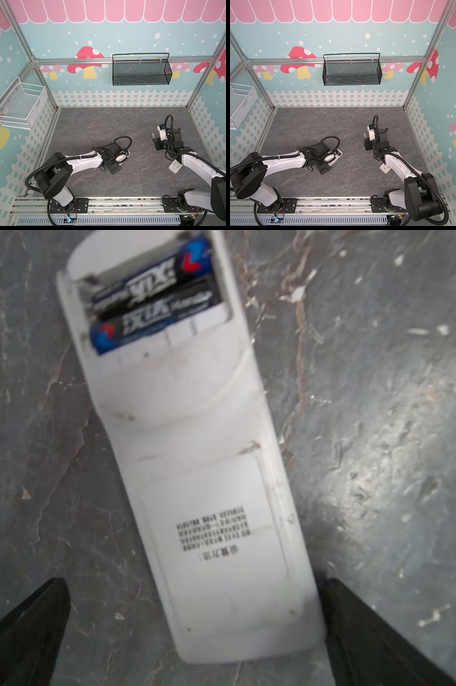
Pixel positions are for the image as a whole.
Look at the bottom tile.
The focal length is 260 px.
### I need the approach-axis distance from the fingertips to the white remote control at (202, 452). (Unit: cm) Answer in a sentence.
Along where the gripper points, the separation between its tips and the white remote control at (202, 452) is 1.4 centimetres.

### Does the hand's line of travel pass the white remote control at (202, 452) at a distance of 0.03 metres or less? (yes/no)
no

